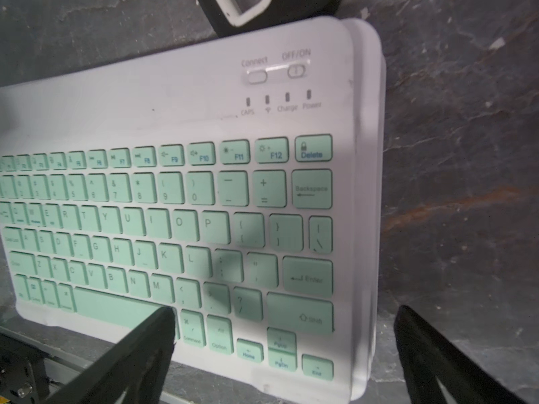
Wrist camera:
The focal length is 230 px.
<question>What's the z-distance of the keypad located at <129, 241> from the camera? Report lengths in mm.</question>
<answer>About 122 mm.</answer>
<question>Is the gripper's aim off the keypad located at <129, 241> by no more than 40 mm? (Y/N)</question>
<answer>N.</answer>
